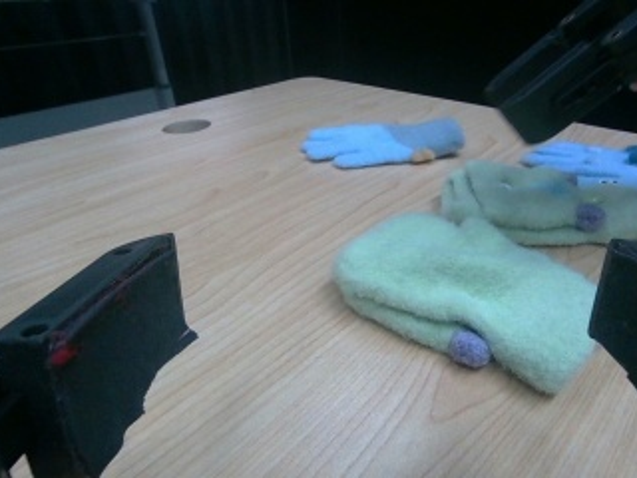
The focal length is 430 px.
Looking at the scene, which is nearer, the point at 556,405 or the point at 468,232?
the point at 556,405

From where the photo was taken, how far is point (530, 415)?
145 millimetres

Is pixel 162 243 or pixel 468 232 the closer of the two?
pixel 162 243

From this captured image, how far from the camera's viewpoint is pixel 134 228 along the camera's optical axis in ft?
0.91

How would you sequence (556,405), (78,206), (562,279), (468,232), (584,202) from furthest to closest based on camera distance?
(78,206)
(584,202)
(468,232)
(562,279)
(556,405)

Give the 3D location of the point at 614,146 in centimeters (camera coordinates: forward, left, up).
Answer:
(34.7, -25.0, 7.8)

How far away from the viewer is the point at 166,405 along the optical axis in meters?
0.16

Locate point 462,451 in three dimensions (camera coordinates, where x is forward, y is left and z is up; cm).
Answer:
(13.6, -4.7, -6.9)

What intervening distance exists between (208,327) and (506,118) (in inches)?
6.32

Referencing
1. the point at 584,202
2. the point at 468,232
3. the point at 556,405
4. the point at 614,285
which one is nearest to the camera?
the point at 614,285

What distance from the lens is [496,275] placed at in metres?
0.18

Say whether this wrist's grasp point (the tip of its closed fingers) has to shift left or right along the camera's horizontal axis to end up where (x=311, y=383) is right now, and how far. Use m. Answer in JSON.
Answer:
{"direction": "left", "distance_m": 0.020}

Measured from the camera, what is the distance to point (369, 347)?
178 mm

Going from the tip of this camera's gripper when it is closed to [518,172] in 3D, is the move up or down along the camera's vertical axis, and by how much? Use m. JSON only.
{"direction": "up", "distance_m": 0.047}

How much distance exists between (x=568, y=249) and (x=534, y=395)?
0.11 m

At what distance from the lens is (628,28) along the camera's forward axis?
0.495ft

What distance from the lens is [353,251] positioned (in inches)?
7.65

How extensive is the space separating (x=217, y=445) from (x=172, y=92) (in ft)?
5.82

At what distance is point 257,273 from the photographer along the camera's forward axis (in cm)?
22.7

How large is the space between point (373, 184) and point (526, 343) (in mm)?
182

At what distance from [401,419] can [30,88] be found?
1.80 meters

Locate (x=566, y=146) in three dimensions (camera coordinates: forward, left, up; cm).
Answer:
(33.2, -19.9, 7.4)

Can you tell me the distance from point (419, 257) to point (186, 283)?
0.387 ft

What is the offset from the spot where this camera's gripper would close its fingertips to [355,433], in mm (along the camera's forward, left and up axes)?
(33, 5, -59)

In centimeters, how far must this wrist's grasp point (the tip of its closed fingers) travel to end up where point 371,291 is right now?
7.0

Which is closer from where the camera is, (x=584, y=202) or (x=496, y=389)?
(x=496, y=389)

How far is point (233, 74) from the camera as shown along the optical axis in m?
1.91
